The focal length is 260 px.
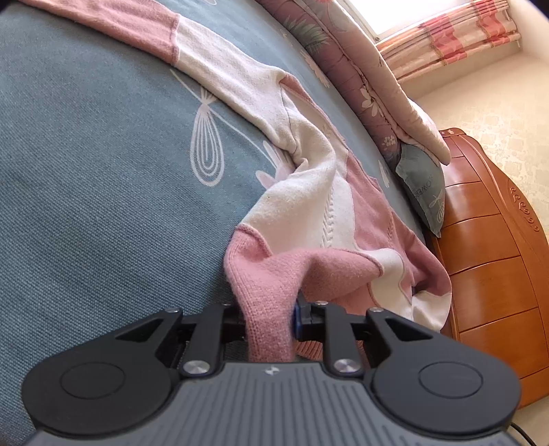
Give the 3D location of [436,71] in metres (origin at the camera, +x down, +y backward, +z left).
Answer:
(-1.588, -1.773, -1.639)

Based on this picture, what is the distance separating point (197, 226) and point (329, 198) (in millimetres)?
182

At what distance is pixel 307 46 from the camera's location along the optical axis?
71.1 centimetres

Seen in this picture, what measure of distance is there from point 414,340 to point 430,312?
54.3cm

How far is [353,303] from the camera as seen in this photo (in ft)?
0.83

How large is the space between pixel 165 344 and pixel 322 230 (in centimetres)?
20.1

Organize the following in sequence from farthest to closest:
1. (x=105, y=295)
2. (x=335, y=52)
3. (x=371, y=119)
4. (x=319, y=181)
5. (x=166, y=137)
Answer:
(x=371, y=119)
(x=335, y=52)
(x=319, y=181)
(x=166, y=137)
(x=105, y=295)

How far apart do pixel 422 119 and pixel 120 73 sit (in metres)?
1.12

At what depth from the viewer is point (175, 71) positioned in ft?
0.59

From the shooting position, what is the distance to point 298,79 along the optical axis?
454 millimetres

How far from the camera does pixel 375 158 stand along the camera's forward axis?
768 millimetres

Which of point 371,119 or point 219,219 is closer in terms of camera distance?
point 219,219

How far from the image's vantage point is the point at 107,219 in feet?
0.37

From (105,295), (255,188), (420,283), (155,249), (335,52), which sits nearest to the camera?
(105,295)

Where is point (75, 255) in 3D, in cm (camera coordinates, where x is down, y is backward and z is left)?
(1.1, -9.3, 9.1)

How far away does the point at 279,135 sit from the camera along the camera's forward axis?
0.27m

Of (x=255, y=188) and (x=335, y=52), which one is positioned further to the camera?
(x=335, y=52)

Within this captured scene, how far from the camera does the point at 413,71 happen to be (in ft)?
5.92

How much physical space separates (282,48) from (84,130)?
52.5cm

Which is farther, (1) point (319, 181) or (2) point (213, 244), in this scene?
(1) point (319, 181)

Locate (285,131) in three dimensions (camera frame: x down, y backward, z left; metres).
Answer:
(-0.114, -0.276, -0.016)

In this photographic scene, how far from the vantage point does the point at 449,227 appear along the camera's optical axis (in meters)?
1.02

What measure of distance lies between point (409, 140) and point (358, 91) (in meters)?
0.33
